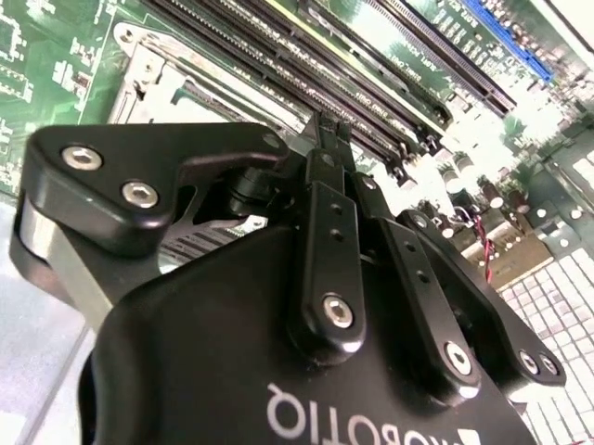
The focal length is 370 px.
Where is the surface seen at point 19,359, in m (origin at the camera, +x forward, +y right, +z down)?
(0.160, -0.121, 0.061)

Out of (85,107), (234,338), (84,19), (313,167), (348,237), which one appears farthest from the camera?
(85,107)

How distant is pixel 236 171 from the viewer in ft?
0.367

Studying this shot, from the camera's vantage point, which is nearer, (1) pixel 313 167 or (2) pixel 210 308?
(2) pixel 210 308

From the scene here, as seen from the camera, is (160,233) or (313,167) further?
(313,167)

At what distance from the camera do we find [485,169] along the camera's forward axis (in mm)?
185

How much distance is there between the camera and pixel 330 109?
16.4 cm

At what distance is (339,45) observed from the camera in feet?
0.476

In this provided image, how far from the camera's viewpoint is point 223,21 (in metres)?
0.140

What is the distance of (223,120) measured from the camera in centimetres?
16.4

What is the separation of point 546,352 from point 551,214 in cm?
10.9

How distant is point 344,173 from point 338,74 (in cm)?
4.8

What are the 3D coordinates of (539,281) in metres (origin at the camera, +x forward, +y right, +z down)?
(0.178, 0.120, 0.030)

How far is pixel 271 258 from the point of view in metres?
0.084

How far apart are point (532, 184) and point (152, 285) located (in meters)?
0.197

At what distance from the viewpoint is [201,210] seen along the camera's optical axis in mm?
110

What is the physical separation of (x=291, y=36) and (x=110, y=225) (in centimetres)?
10.9

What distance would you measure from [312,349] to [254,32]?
12.5 cm

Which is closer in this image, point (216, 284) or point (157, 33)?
point (216, 284)

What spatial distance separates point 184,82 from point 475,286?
134mm

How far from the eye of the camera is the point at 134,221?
0.231 ft

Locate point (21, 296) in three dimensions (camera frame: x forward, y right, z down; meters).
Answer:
(0.176, -0.132, 0.036)

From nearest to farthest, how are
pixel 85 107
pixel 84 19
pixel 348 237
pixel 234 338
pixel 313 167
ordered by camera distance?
pixel 234 338
pixel 348 237
pixel 313 167
pixel 84 19
pixel 85 107
